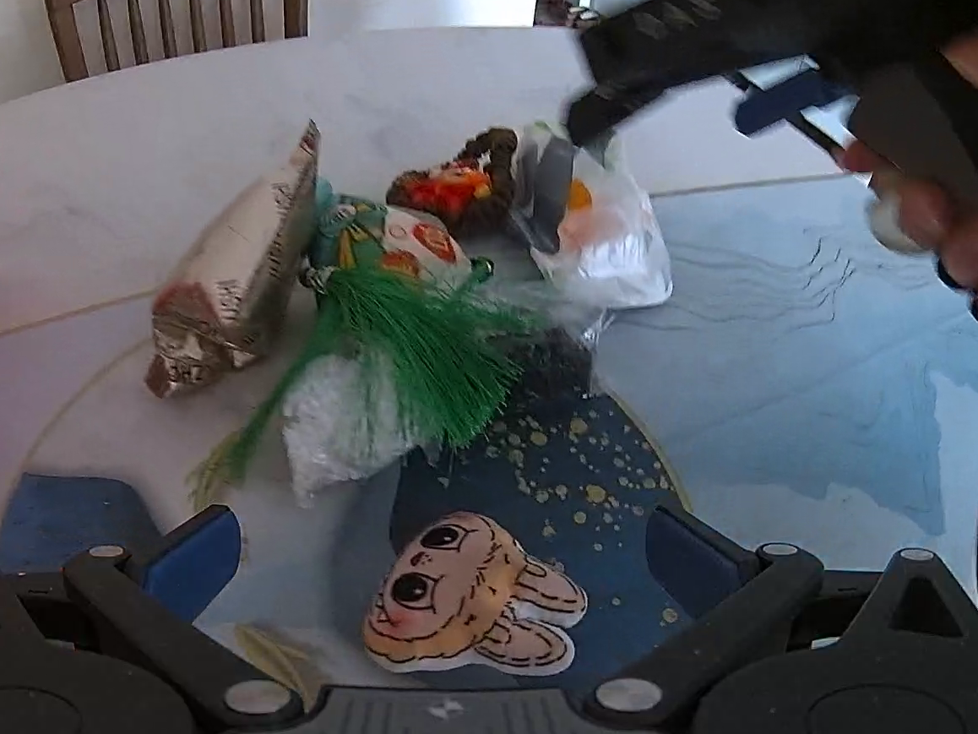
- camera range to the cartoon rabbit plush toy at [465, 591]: 6 inches
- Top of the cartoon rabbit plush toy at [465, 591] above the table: 1 inch
